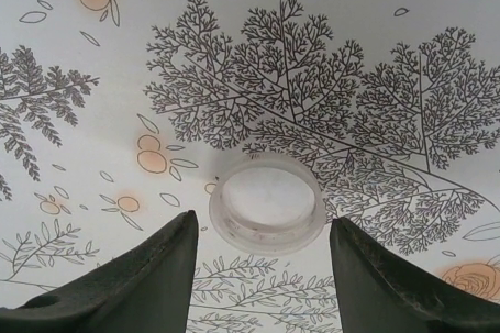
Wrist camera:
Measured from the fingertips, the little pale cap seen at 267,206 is 0.02 metres away.
